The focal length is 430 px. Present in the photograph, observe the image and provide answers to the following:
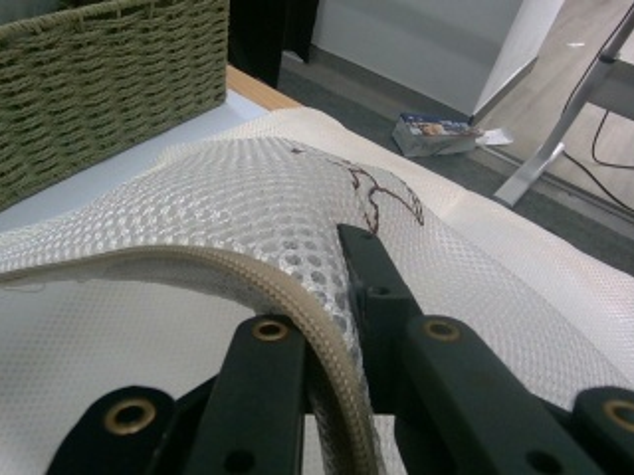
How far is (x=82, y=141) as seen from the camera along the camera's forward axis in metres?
0.321

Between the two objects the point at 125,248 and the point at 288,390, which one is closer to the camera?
the point at 288,390

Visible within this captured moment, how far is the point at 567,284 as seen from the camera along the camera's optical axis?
0.326m

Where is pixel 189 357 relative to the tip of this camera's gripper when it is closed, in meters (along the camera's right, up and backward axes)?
(-0.073, -0.058, -0.122)

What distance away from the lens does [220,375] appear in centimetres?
6.2

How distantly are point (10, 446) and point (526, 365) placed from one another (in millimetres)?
243

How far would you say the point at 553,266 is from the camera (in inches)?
13.23

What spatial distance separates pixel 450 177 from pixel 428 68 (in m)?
0.421

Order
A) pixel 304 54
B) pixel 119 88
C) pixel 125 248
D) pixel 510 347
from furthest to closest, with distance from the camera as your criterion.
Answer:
pixel 304 54 > pixel 119 88 > pixel 510 347 > pixel 125 248

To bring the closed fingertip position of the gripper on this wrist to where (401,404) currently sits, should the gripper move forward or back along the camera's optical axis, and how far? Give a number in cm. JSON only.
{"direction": "back", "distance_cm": 3.7}

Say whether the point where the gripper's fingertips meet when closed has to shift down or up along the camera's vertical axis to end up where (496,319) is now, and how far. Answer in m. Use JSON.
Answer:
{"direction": "down", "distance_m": 0.031}

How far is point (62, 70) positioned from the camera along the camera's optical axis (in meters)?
0.280

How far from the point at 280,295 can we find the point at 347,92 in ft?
5.602

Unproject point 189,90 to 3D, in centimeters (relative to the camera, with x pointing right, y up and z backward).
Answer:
(-11.5, 13.2, -37.7)

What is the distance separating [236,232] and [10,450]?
0.595 ft

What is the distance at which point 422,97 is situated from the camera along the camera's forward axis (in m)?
1.623

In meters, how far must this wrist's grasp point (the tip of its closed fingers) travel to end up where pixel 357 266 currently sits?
0.023

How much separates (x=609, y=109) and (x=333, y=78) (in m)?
0.934

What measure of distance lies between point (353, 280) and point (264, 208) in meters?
0.045

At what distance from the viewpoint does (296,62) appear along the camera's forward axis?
177.4cm

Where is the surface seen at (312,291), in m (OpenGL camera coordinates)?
(-0.001, -0.011, -0.086)

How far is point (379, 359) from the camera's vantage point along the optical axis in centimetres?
8.0

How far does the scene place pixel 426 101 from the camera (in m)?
1.621

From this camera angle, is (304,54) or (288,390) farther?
(304,54)

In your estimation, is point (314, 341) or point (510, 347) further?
point (510, 347)

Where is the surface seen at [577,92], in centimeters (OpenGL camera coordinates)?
(78.6, 44.1, -134.8)

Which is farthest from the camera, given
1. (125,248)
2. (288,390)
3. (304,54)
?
(304,54)
